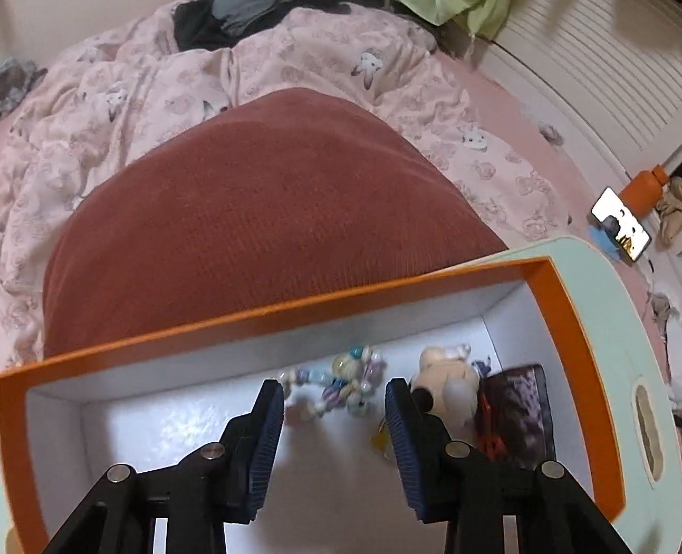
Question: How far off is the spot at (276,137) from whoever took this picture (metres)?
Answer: 0.206 metres

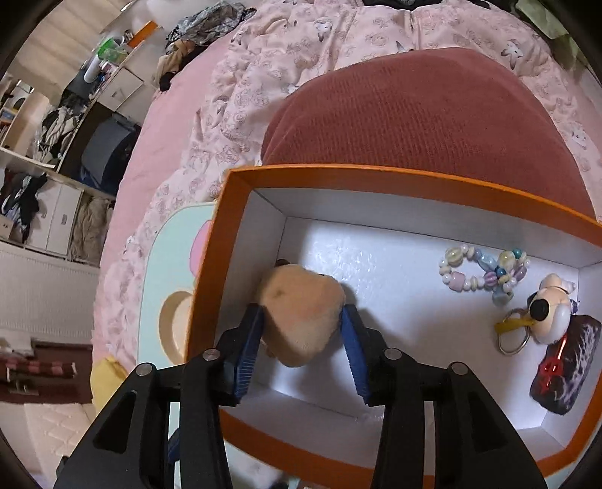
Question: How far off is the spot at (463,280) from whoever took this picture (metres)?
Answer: 0.109 metres

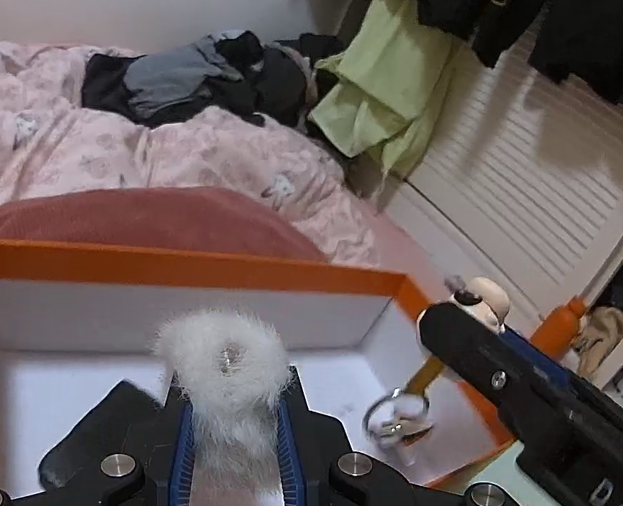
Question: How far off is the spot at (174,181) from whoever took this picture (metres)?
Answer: 0.598 metres

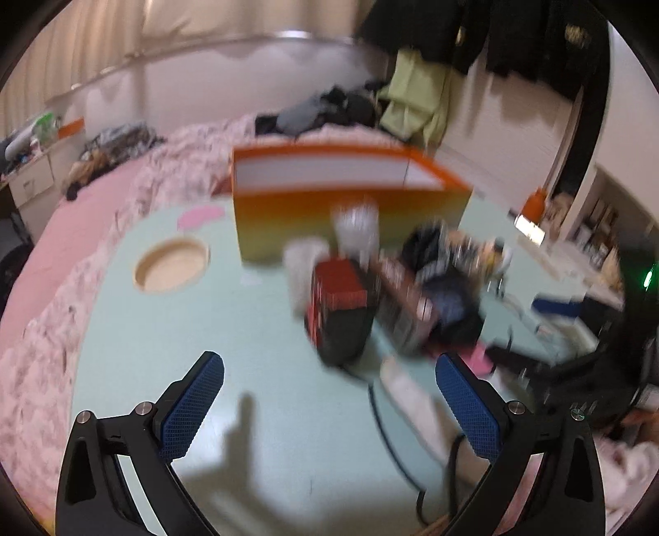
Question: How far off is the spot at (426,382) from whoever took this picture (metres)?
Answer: 0.147 metres

